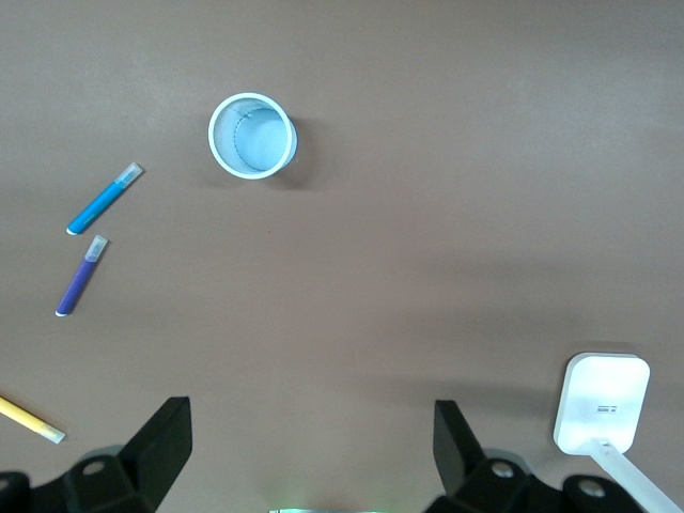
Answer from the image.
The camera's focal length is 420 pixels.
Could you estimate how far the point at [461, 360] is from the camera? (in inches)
roughly 24.1 in
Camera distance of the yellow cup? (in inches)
can't see any yellow cup
